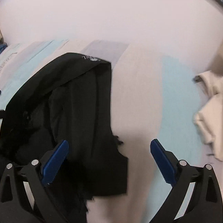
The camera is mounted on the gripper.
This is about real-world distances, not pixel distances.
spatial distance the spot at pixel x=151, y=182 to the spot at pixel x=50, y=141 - 204 millimetres.
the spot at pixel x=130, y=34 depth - 374 millimetres.
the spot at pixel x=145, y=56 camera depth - 324 millimetres.
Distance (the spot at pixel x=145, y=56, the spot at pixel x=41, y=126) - 368 millimetres.
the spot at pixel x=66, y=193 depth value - 117 millimetres.
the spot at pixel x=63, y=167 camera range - 140 millimetres.
